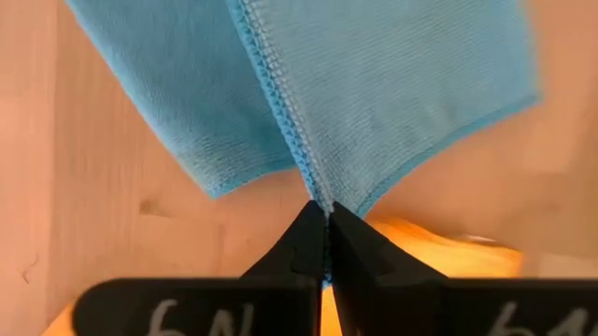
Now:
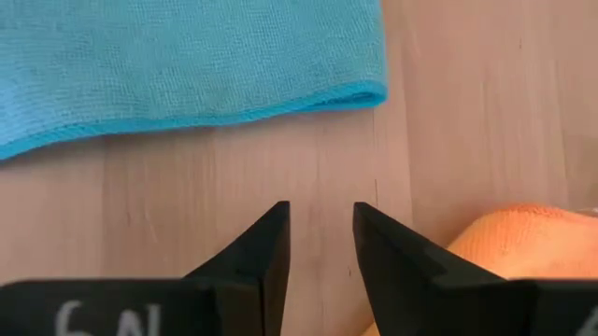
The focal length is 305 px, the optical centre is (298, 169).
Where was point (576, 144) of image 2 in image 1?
[504, 168]
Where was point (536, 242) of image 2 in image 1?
hidden
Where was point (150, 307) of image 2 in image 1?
on the gripper
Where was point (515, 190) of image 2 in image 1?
[423, 201]
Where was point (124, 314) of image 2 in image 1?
on the gripper
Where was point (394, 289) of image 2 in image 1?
on the gripper
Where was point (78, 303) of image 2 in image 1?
on the gripper
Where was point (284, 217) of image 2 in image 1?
on the gripper
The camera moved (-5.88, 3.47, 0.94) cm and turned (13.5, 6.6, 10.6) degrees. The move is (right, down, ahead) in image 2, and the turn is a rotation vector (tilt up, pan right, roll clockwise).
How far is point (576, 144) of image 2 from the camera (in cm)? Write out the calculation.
Match in image 1: (504, 168)
Lens distortion: small
Without the rotation = (504, 168) rotated by (-13.5, -6.6, -10.6) degrees = (462, 205)
Shift in x = 462 - 576 = -114 px
Pixels from centre = 462 - 298 = 164 px
Depth = (focal length * move right - pixels from centre * move ahead) / shift = (305 * (-5.88) - 164 * 0.94) / (-114) = (-1793.4 - 154.16) / (-114) = -1947.56 / (-114) = 17.1 cm
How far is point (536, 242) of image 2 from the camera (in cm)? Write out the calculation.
Match in image 1: hidden, so can't triangulate
Depth by eye: about 13.1 cm
